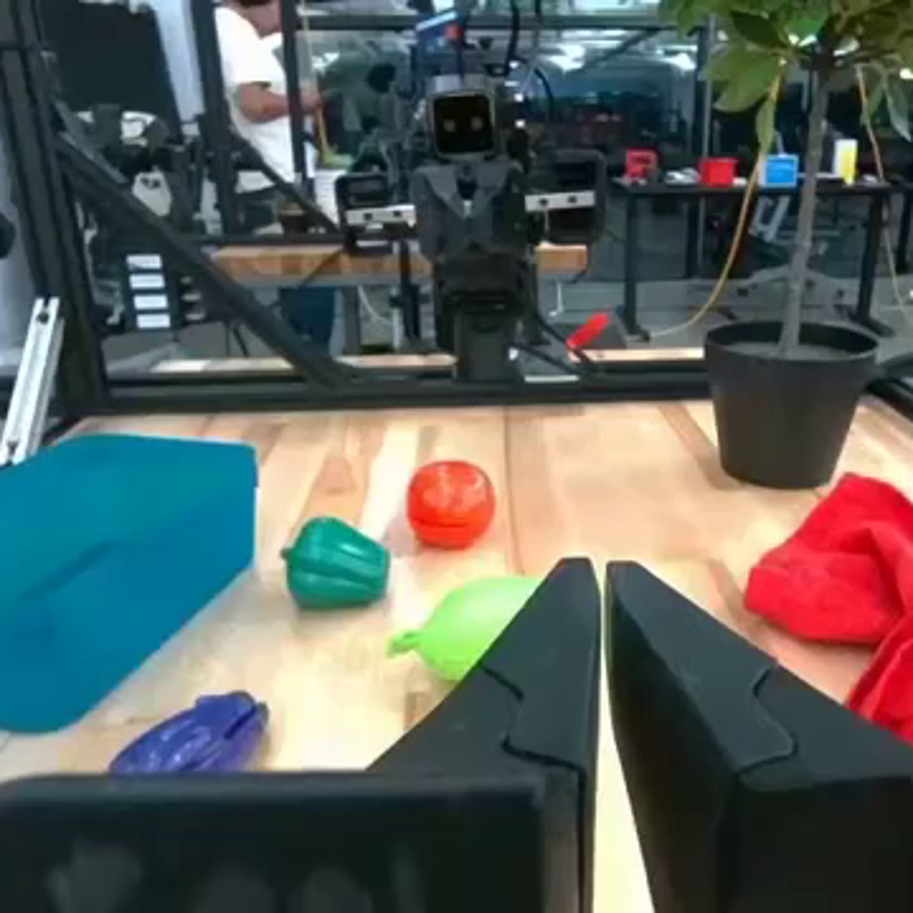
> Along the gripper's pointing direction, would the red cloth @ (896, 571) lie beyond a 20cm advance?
yes
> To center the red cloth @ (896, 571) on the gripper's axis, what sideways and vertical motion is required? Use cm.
right 15.5cm, down 13.1cm
